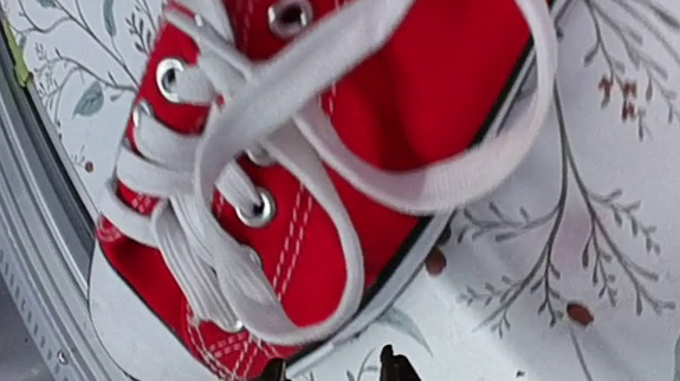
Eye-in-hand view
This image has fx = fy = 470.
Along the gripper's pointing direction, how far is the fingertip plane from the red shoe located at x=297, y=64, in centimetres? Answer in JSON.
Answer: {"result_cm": 1.5}
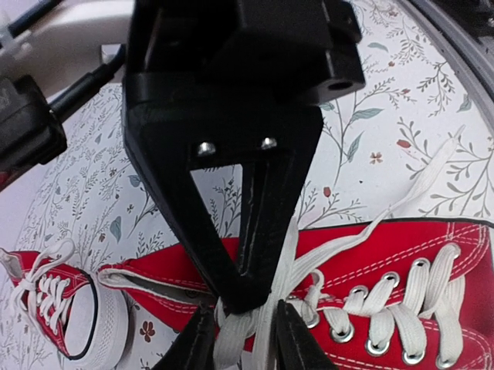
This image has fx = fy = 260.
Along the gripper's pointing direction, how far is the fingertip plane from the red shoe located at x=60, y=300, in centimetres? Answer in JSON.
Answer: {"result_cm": 5.0}
